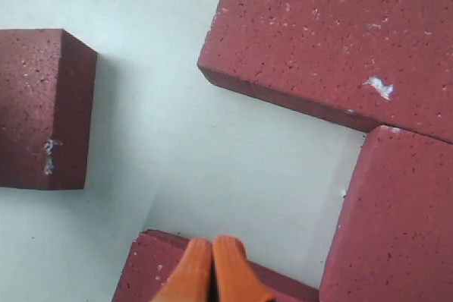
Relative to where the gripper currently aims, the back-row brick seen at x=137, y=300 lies 5.1cm left and 10.2cm down.
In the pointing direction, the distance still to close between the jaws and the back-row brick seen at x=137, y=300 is 10.6cm.
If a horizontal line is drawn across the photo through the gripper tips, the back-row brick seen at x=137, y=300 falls below it.
